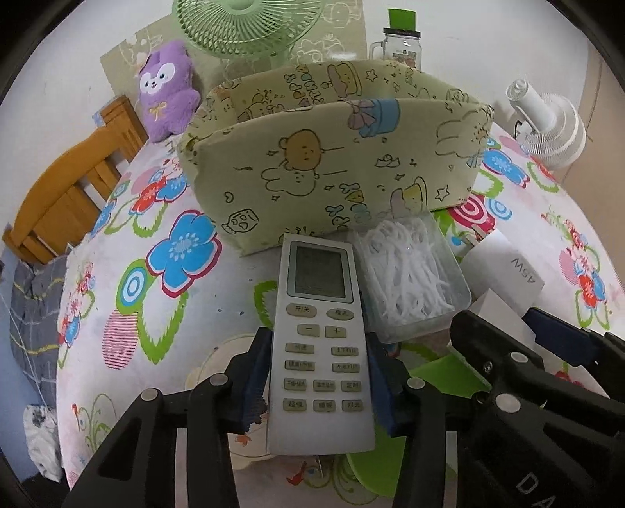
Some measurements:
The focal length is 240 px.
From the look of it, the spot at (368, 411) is 86mm from the camera.
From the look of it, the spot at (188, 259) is 184mm from the camera.
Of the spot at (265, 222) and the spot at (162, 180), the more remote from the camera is the spot at (162, 180).
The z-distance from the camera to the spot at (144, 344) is 148mm.
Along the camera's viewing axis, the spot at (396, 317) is 118mm out.
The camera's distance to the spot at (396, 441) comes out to 97mm.
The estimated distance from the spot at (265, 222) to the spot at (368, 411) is 120mm.
